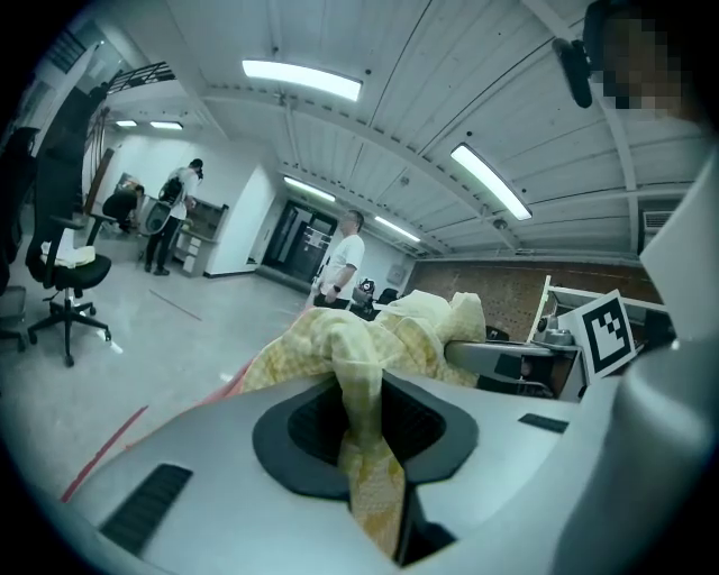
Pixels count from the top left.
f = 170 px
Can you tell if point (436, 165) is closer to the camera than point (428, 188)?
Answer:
Yes.
